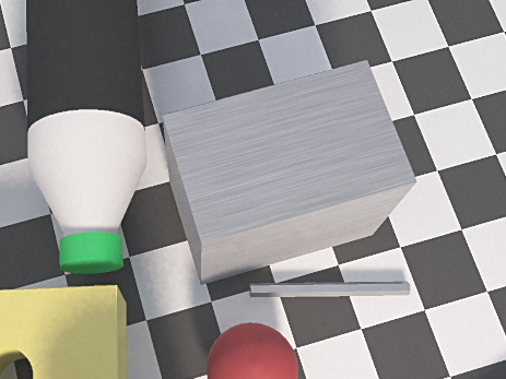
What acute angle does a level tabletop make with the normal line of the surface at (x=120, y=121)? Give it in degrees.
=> 49
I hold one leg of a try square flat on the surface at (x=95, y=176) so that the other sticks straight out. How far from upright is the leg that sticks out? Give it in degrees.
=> 30
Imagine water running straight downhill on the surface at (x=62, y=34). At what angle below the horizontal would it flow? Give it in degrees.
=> 13
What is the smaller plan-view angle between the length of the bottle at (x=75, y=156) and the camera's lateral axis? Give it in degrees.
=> 84
